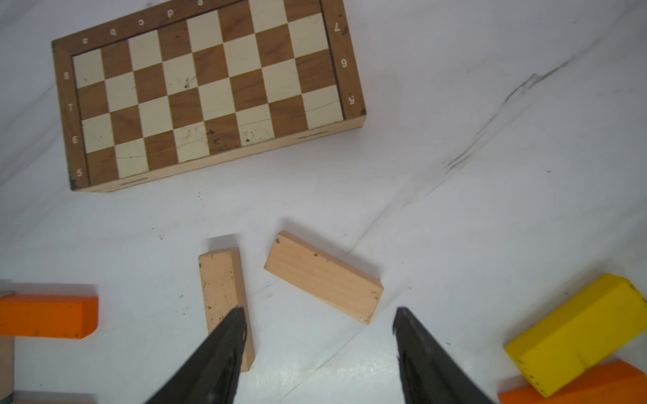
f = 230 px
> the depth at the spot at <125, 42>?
17.9 cm
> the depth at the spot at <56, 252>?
21.5 cm
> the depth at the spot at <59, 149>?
21.6 cm
